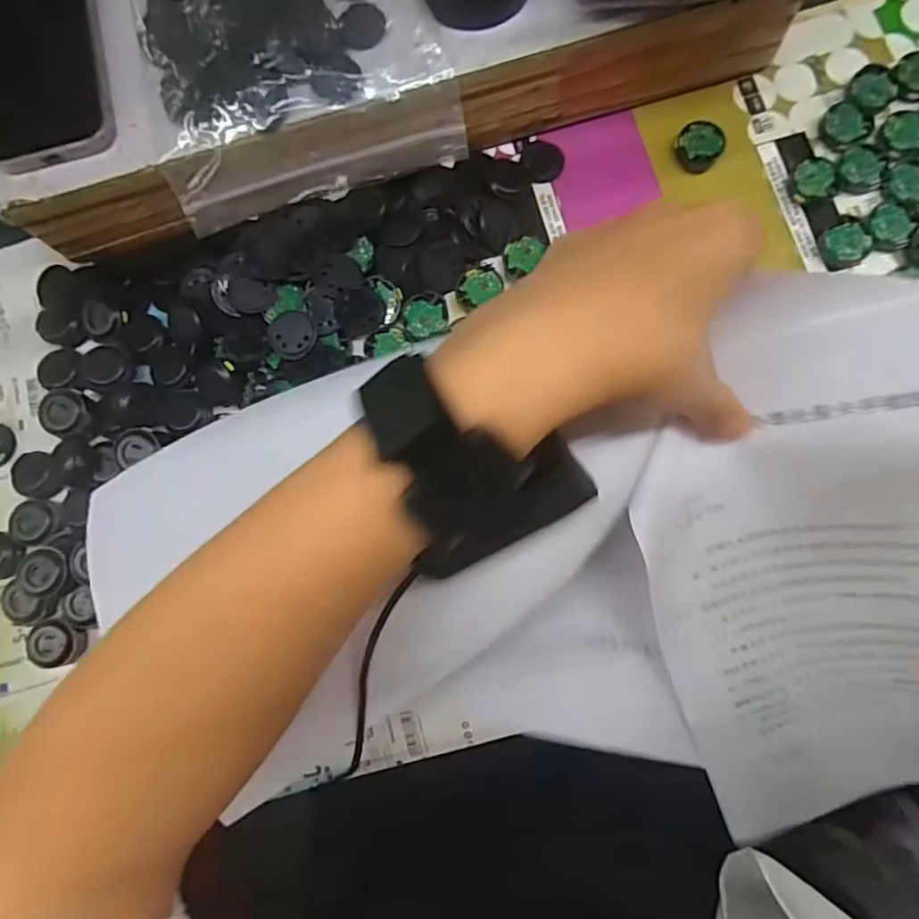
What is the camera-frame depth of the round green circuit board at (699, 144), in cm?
36.9
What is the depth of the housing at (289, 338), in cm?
35.6
